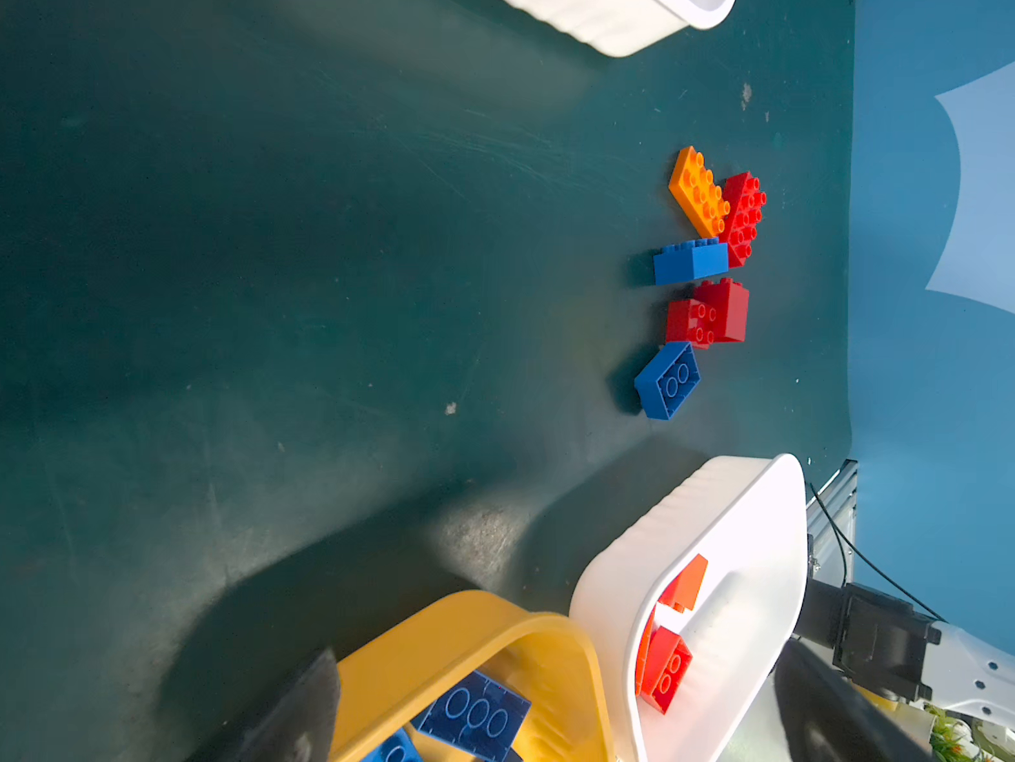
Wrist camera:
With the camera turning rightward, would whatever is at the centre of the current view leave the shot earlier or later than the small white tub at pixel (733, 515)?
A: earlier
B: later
A
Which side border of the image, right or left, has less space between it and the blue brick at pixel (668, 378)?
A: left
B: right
B
